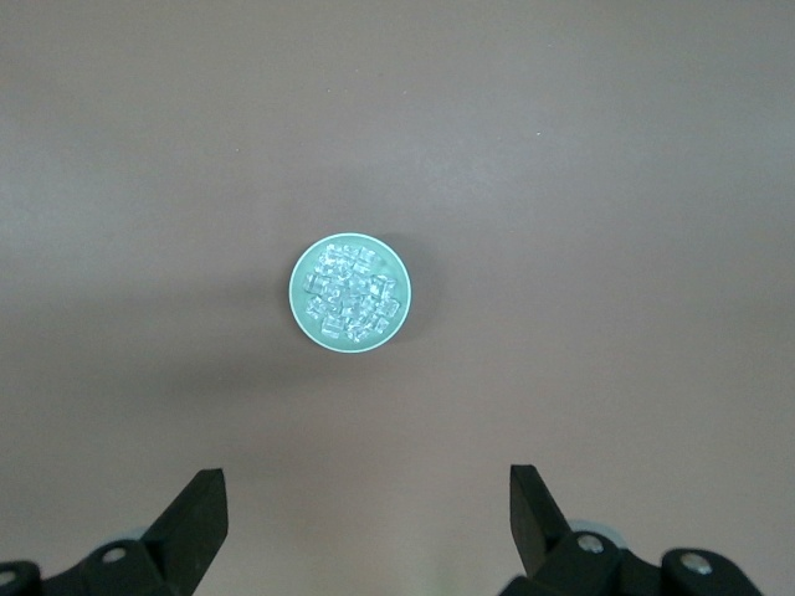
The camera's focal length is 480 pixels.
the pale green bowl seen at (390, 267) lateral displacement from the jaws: 3 millimeters right
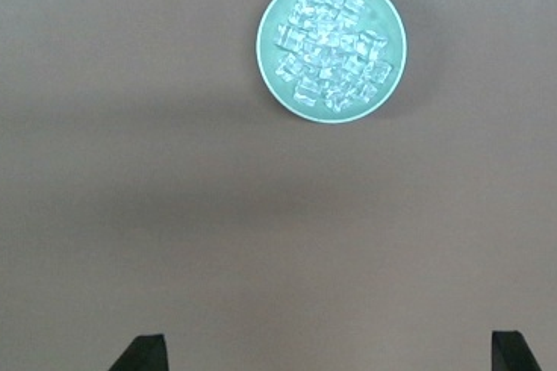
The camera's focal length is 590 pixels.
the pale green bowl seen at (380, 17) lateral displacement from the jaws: 26 millimeters right
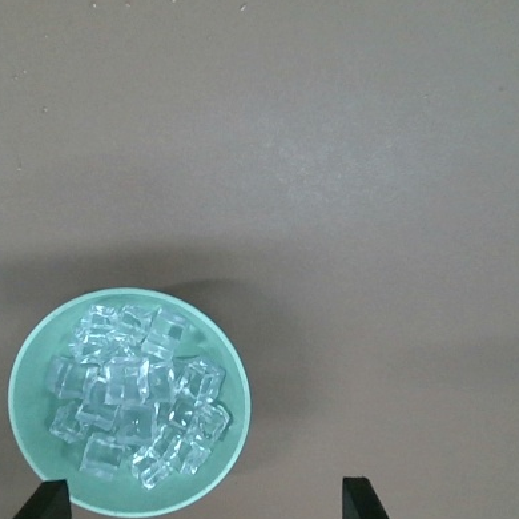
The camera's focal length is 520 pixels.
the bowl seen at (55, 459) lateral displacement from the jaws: 99 millimeters left
